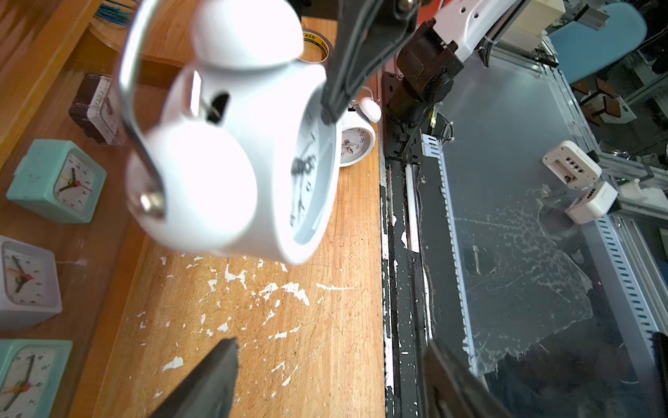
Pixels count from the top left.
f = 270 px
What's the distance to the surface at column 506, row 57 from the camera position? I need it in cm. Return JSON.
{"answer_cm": 70}
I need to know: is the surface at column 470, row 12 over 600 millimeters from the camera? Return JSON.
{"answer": false}
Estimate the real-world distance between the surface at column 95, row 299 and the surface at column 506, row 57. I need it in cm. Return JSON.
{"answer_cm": 94}
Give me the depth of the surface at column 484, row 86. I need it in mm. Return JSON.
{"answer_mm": 620}
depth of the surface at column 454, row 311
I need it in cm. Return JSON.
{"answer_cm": 37}
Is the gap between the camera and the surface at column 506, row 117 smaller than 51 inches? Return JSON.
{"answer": true}
